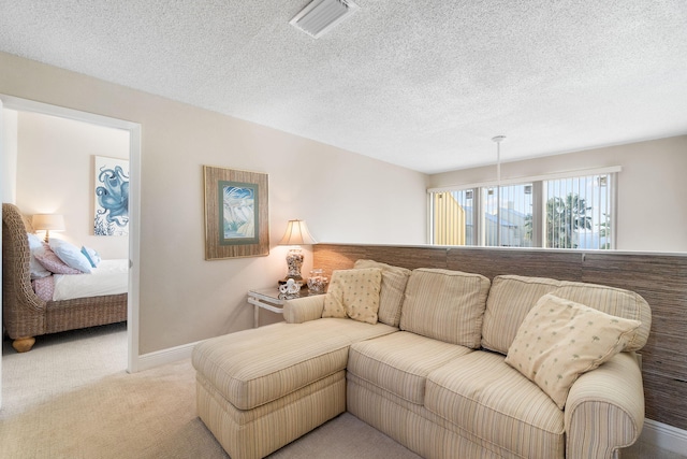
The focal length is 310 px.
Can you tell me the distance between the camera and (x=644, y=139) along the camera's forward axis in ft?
12.5

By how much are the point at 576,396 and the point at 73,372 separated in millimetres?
3454

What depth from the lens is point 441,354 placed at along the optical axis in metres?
1.87

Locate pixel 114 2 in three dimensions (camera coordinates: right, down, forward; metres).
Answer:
(-1.18, -1.17, 1.62)

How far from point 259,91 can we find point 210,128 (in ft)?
2.40

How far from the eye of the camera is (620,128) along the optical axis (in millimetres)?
3426

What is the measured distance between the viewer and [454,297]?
2.14m

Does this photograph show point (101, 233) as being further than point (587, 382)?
Yes

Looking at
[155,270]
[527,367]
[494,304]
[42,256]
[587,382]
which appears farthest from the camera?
[42,256]

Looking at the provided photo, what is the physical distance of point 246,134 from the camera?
130 inches

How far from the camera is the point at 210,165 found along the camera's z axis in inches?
120

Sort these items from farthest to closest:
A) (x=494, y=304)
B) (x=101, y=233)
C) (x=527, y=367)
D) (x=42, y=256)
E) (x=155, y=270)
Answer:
1. (x=101, y=233)
2. (x=42, y=256)
3. (x=155, y=270)
4. (x=494, y=304)
5. (x=527, y=367)

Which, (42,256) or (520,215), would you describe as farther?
(520,215)

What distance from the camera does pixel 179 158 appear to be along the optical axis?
2.85m

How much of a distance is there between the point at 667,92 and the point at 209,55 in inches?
140

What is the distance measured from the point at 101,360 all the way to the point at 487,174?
5.64 metres

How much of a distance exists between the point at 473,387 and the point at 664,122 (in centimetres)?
370

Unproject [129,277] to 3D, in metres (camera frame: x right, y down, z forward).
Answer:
(-1.78, 0.40, 2.61)

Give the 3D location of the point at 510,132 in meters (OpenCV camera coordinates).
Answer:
(1.91, -1.11, 3.60)

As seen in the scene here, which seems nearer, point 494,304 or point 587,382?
point 587,382

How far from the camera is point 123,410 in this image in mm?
2059

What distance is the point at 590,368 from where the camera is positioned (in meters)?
1.34

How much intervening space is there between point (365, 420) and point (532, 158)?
454 centimetres
